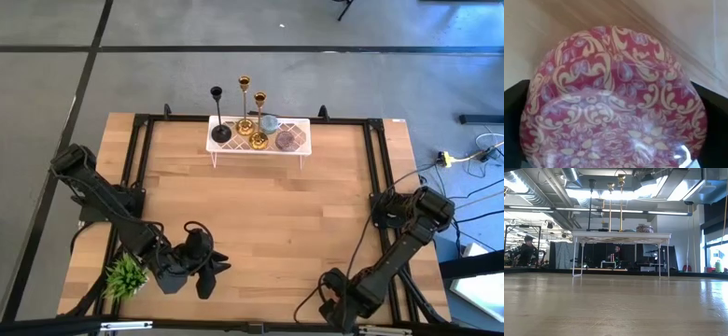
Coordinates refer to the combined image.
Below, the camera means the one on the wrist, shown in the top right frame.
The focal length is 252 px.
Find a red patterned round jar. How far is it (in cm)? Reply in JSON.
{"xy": [614, 108], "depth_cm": 8.0}
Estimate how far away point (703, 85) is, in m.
0.122
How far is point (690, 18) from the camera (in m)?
0.105
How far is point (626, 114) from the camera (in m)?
0.081
